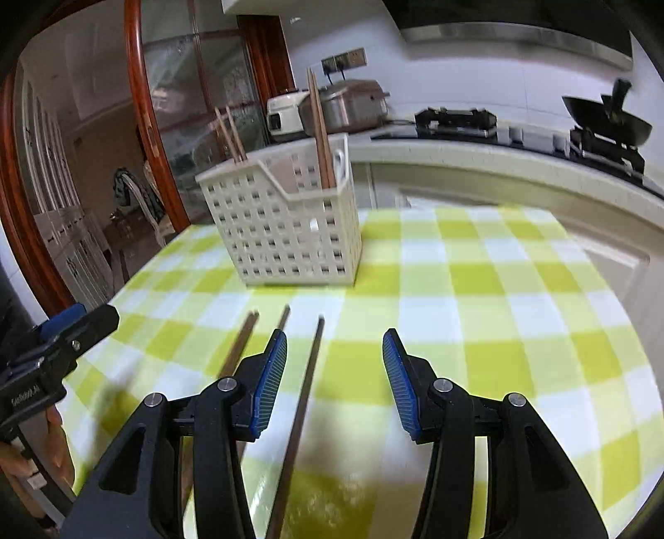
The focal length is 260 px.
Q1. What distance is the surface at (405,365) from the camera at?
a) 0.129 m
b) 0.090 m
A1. b

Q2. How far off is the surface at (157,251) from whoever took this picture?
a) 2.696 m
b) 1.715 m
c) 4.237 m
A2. a

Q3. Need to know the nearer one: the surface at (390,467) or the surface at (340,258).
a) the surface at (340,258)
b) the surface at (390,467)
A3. b

